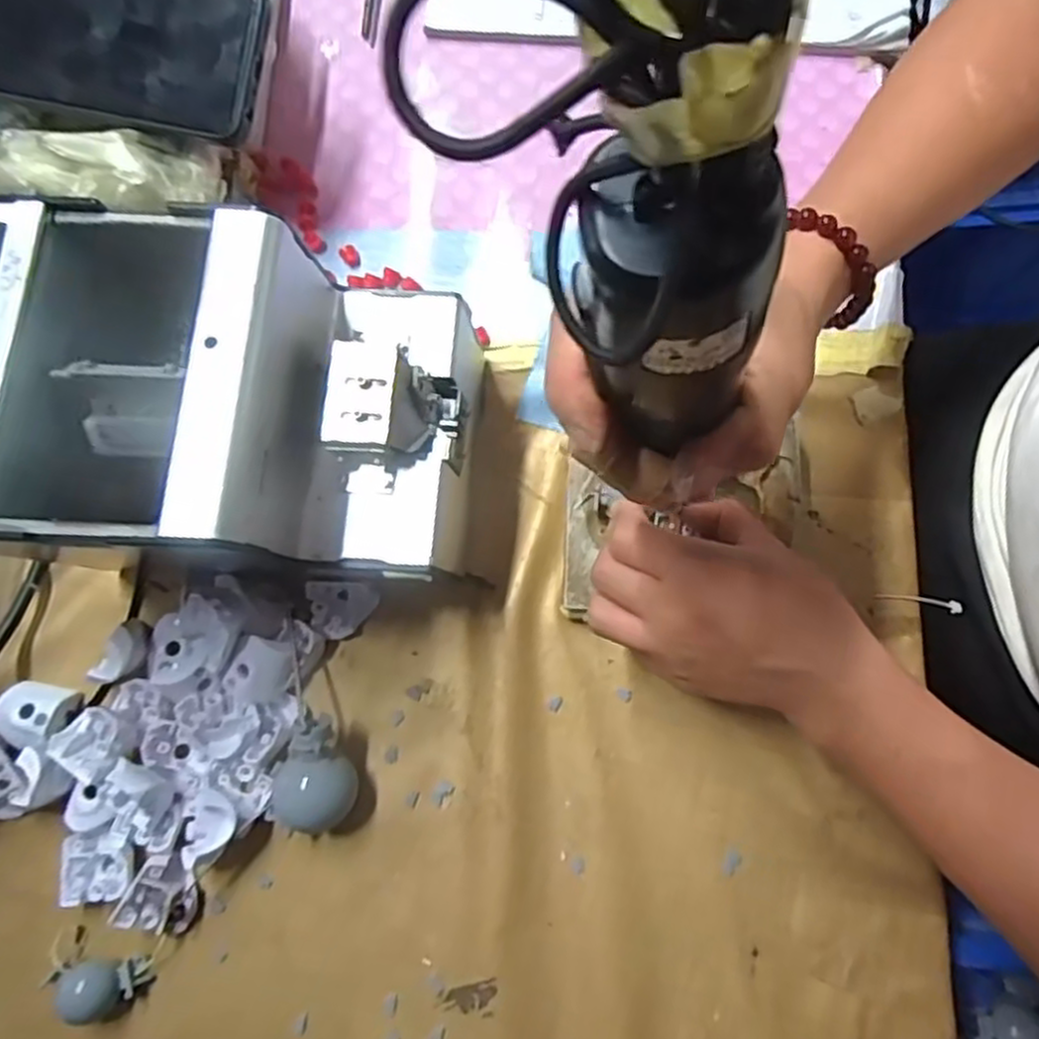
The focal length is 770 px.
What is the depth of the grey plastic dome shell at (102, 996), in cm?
34.2
